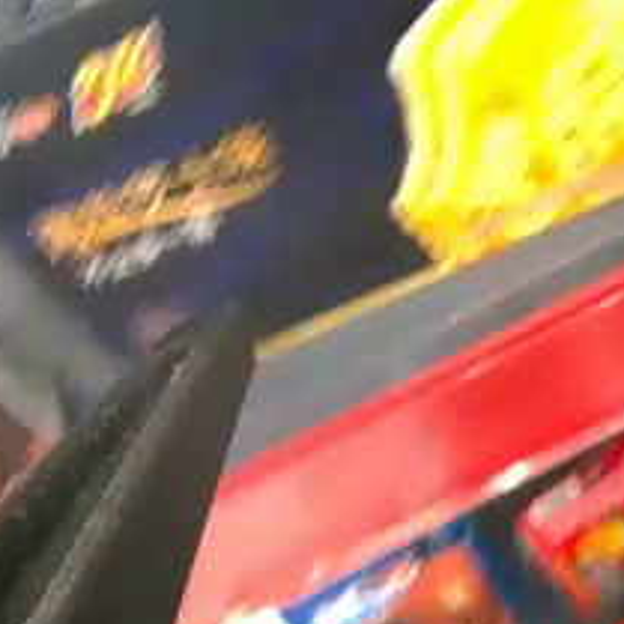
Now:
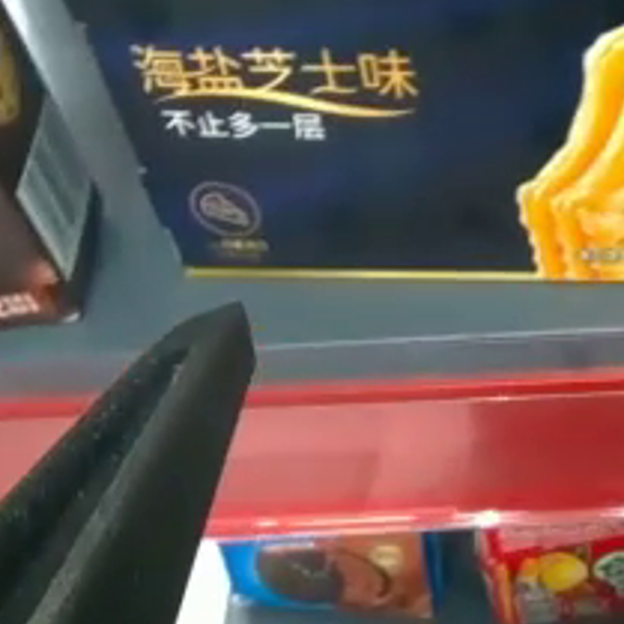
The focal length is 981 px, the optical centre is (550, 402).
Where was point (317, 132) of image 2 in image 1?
[207, 234]
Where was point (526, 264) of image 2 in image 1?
[430, 263]
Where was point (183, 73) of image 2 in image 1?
[77, 233]
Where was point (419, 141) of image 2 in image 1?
[293, 199]
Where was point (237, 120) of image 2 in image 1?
[138, 253]
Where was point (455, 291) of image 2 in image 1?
[384, 311]
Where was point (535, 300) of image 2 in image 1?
[455, 284]
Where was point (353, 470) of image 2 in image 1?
[367, 496]
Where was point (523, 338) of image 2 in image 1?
[456, 322]
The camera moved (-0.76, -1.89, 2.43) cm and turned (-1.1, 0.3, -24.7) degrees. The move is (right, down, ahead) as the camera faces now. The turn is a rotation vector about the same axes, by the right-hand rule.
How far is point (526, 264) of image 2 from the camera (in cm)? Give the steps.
In image 1: (430, 263)
Lens distortion: small
Without the rotation = (430, 263) rotated by (1.1, -0.3, 24.7) degrees = (498, 206)
Parallax in y = 206 − 264 = -58 px
Pixels from centre = 206 − 402 = -196 px
Depth = (focal length × move down − pixels from centre × move ahead) ÷ parallax = (981 × (-1.89) − (-196) × 2.43) ÷ (-58) = (-1854.09 − (-476.28)) ÷ (-58) = -1377.81 ÷ (-58) = 23.8 cm
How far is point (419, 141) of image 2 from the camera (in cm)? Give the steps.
In image 1: (293, 199)
Lens distortion: small
Without the rotation = (293, 199) rotated by (1.1, -0.3, 24.7) degrees = (399, 89)
Parallax in y = 89 − 141 = -52 px
Pixels from centre = 89 − 402 = -313 px
Depth = (focal length × move down − pixels from centre × move ahead) ÷ parallax = (981 × (-1.89) − (-313) × 2.43) ÷ (-52) = (-1854.09 − (-760.59)) ÷ (-52) = -1093.5 ÷ (-52) = 21.0 cm
